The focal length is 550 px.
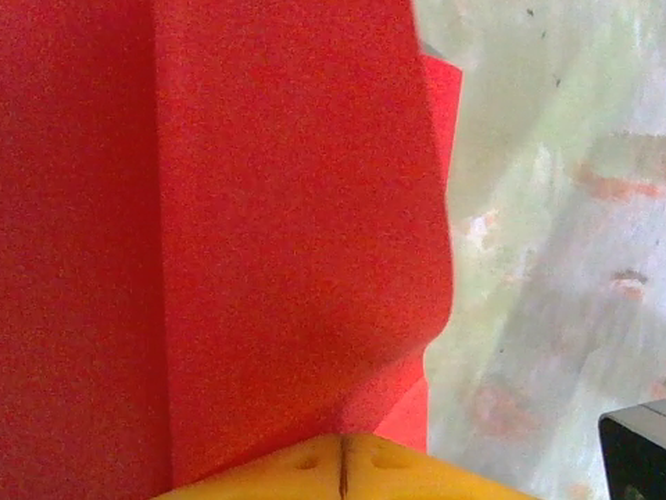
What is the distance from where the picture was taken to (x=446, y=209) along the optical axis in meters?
0.103

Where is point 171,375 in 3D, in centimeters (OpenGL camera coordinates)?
(-2.1, -1.6, -7.0)

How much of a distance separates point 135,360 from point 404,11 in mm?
64

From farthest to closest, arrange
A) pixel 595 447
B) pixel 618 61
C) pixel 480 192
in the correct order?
pixel 595 447 > pixel 618 61 > pixel 480 192

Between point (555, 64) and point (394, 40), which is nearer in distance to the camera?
point (394, 40)

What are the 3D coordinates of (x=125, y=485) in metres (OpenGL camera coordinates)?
(-0.026, -0.029, -0.068)

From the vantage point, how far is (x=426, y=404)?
12.1cm

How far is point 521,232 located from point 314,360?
0.282 feet

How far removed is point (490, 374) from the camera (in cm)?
14.9

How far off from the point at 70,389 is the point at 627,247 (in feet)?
0.794

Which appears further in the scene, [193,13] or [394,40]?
[394,40]

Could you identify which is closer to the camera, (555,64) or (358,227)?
(358,227)

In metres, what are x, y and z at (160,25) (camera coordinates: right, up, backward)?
(-0.019, 0.025, -0.060)

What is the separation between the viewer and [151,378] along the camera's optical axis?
6.8 centimetres

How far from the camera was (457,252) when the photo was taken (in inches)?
4.83

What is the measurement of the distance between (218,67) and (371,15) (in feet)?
0.088

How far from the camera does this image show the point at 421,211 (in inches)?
3.83

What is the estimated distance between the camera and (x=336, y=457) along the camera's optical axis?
3.12 inches

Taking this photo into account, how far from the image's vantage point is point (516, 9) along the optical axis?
12.4 cm

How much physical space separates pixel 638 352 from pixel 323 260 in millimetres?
285

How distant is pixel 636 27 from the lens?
0.636 feet

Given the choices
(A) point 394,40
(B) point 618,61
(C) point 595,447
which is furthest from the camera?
(C) point 595,447
